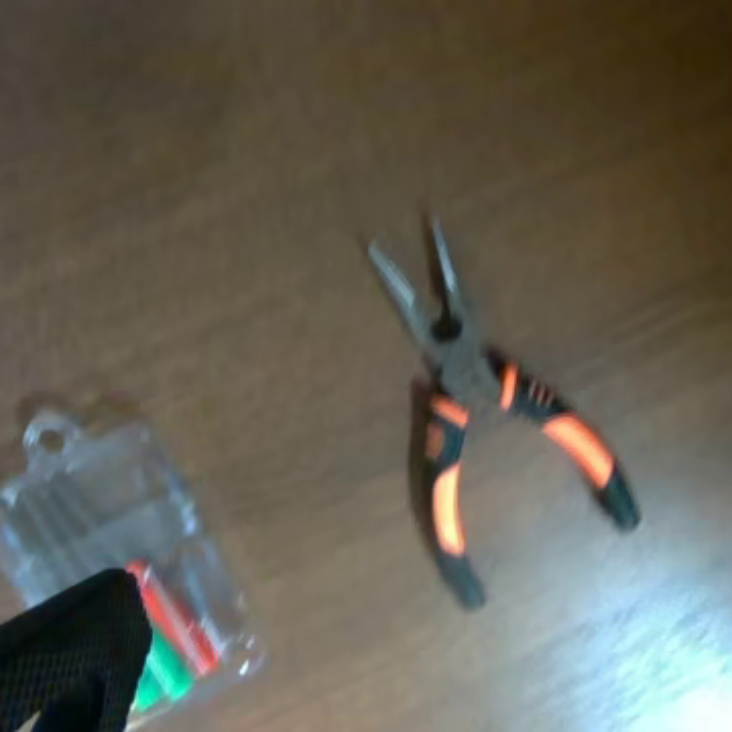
What's the along-axis gap between the gripper tips and the pliers (millimetres)? Tell me briefly.
Close to 181 mm.
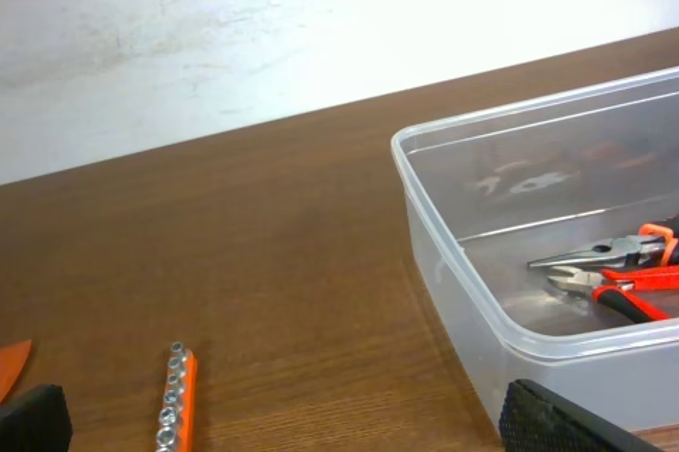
What's the along-axis gap between the gripper tips and the container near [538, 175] (millimetres)? Tell me briefly.
Close to 238 mm.
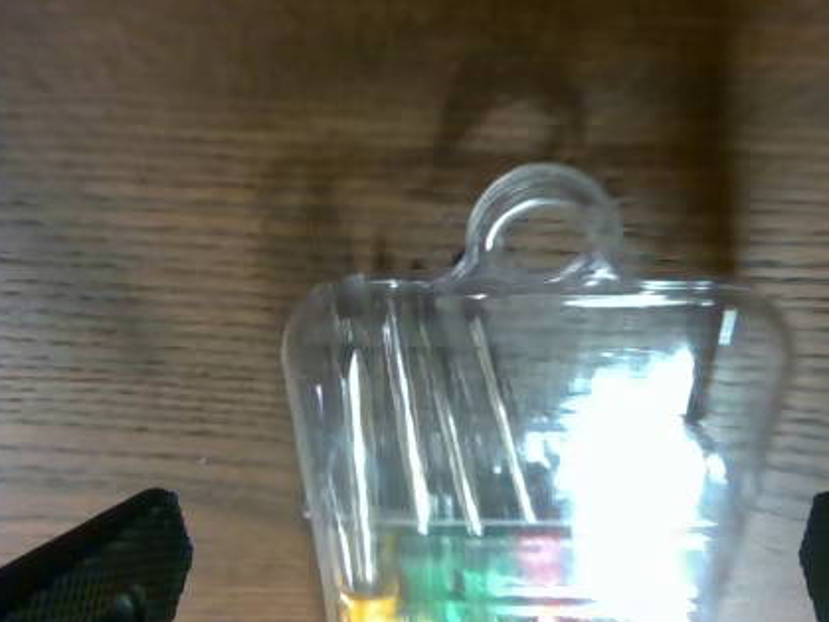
What's the along-axis gap between the gripper tips and the container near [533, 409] (millimetres)? Tell me briefly.
Close to 23 mm.
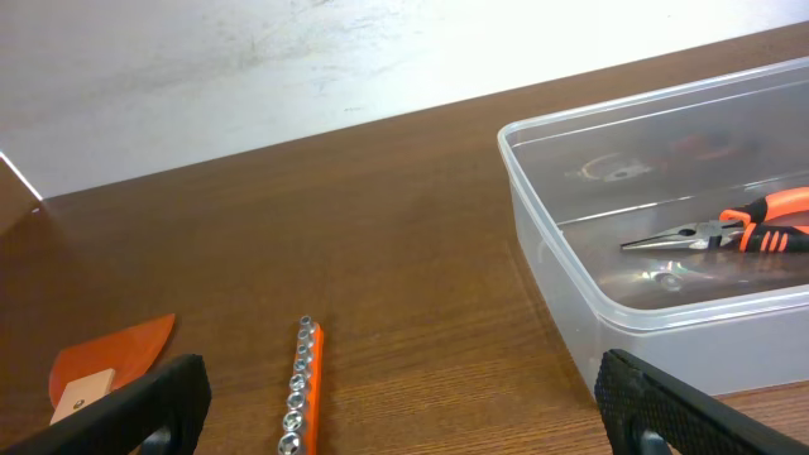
What's the along-axis gap between the gripper tips and the pliers (millimetres)? Tell me briefly.
Close to 190 mm.
